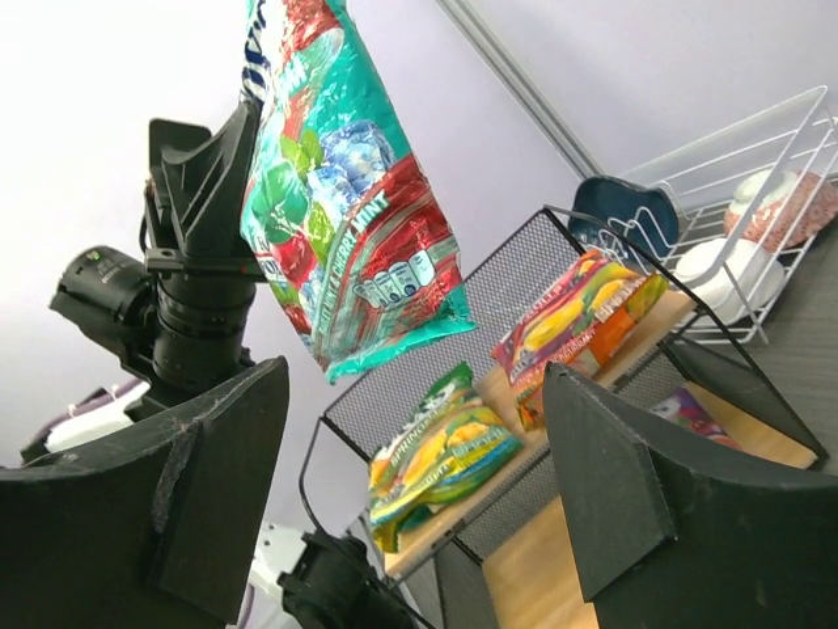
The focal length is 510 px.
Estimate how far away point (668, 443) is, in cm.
8.5
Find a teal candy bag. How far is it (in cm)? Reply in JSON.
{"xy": [347, 232], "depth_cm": 17.6}
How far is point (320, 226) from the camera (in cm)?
18.8
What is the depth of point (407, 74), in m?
0.863
